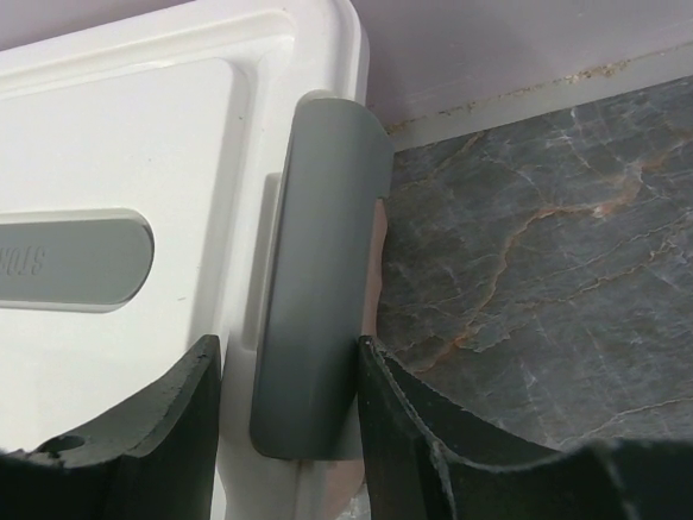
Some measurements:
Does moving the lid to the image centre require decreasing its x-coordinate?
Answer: No.
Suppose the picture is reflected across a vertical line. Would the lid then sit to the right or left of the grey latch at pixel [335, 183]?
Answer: Right.
